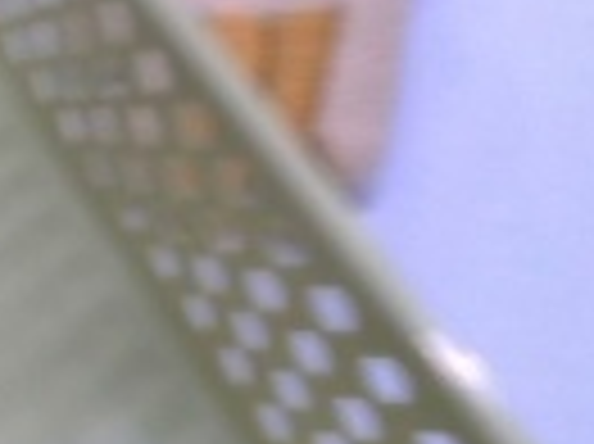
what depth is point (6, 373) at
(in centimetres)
The depth is 21.8 cm.
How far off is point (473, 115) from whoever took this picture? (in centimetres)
It's about 29.6 cm away.
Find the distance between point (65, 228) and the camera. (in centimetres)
It's about 24.5 cm away.
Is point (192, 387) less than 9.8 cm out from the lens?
Nope.
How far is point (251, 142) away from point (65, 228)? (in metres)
Straight line: 0.084 m.
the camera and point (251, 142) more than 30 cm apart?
Nope.
